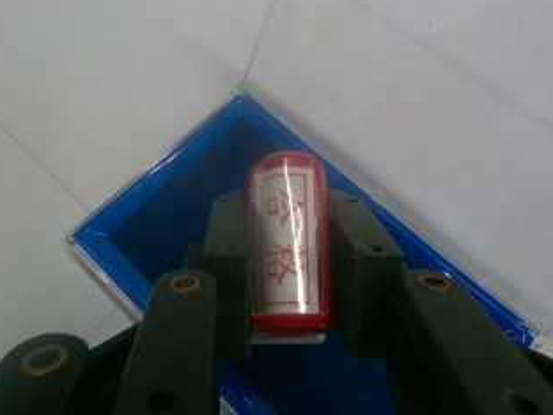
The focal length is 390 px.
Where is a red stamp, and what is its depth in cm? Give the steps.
Location: (289, 243)
Edges: (285, 151), (292, 335)
Span in pixels = √((292 − 285)² + (335 − 151)²) = 184 px
Physical span ≈ 4.5 cm
Distance from the camera = focal length × physical span ÷ span in pixels = 390 × 4.5 ÷ 184 = 9.5 cm
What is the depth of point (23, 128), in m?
0.158
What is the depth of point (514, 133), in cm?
17.4
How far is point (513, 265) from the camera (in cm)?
15.1
